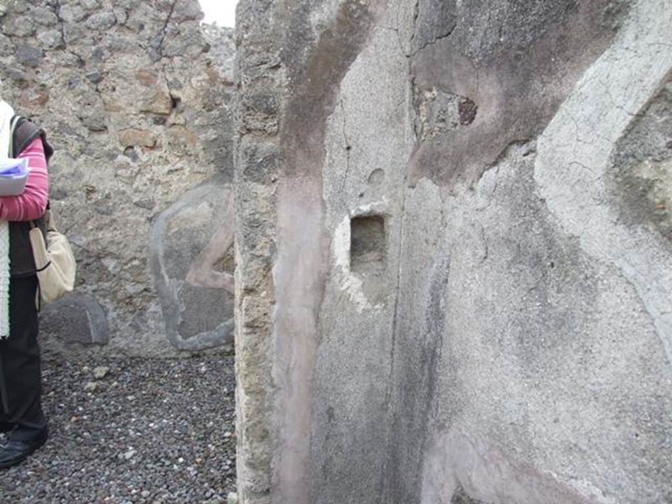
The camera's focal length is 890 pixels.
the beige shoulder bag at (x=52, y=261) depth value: 344.3 centimeters
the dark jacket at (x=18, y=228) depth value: 333.0 centimeters
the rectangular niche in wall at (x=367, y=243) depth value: 273.9 centimeters
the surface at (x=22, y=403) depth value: 348.3 centimeters
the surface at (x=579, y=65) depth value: 213.7 centimeters
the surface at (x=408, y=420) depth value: 272.7 centimeters
